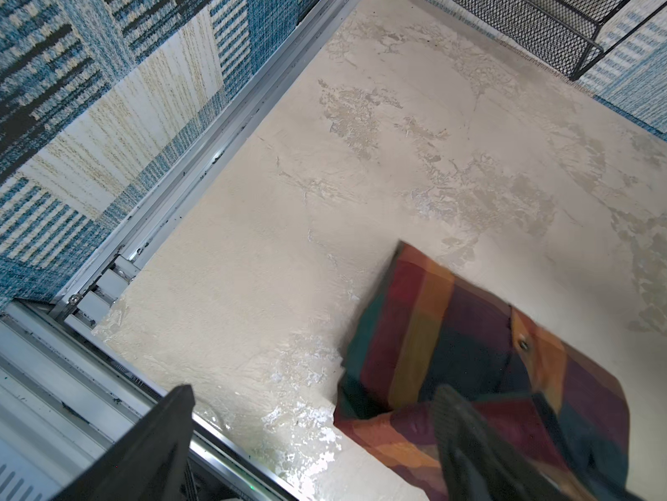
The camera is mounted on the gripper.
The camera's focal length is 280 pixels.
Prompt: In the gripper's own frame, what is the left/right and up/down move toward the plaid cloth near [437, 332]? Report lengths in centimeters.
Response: To center the plaid cloth near [437, 332] on the tool axis, the gripper moves 14.8 cm to the right and 14.5 cm down.

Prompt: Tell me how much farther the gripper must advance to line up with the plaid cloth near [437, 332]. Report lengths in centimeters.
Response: In the pointing direction, the distance still to close between the jaws and the plaid cloth is 18.2 cm.

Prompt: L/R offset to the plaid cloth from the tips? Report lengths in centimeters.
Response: For the fingers to line up with the plaid cloth, the hand should shift 14.8 cm to the right.

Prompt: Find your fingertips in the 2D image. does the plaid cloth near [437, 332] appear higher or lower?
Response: In the 2D image, the plaid cloth near [437, 332] appears higher than the fingertips.

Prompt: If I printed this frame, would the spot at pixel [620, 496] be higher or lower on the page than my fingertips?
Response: The spot at pixel [620, 496] is lower in the frame.

